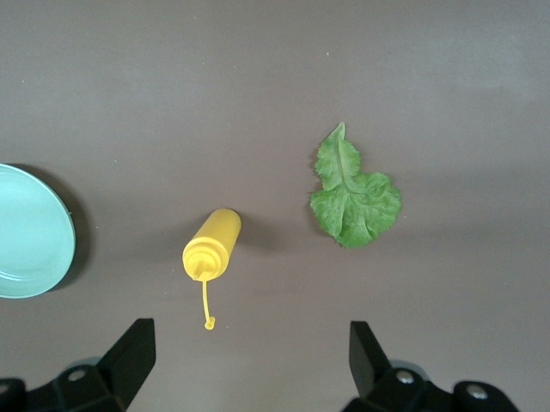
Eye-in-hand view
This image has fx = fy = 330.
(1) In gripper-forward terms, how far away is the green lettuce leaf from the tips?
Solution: 303 mm.
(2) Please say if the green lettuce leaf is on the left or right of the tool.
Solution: Right.
